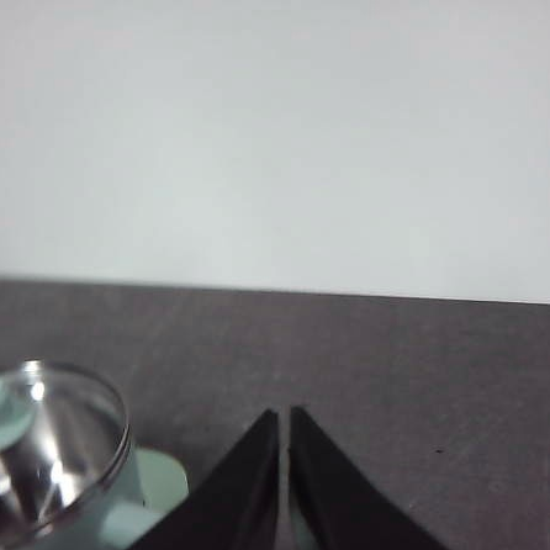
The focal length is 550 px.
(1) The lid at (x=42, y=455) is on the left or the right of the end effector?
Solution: Left
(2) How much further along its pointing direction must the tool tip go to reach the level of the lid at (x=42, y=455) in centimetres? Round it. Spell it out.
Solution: Twenty-one centimetres
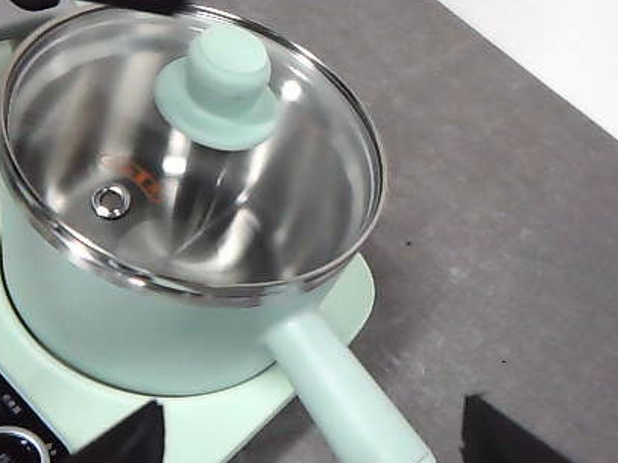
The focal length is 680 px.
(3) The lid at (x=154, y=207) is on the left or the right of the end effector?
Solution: Left
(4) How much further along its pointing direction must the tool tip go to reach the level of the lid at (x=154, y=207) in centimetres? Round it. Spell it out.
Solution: Twenty centimetres
